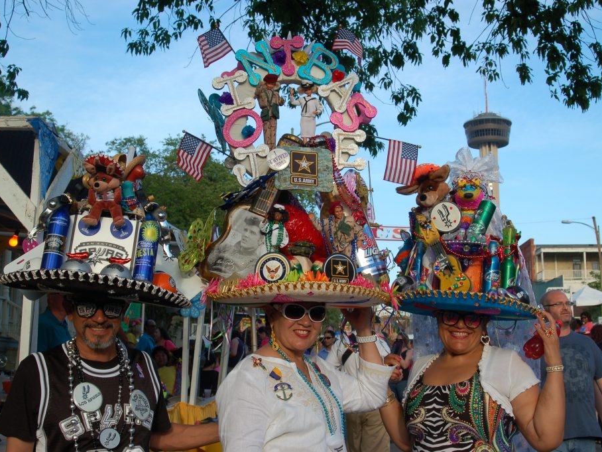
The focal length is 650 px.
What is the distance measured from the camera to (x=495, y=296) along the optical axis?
3.39 meters

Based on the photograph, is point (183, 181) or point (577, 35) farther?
point (183, 181)

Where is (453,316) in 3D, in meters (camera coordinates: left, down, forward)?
(-0.84, 0.50, 3.58)

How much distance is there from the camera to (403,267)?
14.1 ft

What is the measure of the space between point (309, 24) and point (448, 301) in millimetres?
6411

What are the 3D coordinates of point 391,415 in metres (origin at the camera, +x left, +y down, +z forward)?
(-0.52, 1.08, 3.69)

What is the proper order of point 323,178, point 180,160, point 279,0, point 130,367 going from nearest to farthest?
point 130,367 → point 323,178 → point 180,160 → point 279,0

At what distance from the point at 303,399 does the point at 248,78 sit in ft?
10.5

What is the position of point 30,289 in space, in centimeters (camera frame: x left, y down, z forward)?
(147, 34, 350)

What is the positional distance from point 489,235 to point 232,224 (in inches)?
84.7

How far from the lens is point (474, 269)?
4.02m

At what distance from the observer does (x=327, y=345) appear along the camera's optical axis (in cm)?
928

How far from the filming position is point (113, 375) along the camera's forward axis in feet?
10.5

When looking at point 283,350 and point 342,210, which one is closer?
point 283,350

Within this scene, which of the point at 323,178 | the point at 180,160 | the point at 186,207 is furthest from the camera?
the point at 186,207

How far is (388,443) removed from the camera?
7101 millimetres

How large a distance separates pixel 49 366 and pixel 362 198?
10.1 feet

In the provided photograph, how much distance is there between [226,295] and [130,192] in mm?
1070

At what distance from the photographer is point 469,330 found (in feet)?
11.7

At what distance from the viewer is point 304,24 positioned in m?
8.69

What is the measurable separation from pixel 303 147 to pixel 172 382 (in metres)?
7.29

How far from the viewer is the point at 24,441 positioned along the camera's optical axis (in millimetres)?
2891

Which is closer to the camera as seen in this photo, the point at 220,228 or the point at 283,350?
the point at 283,350
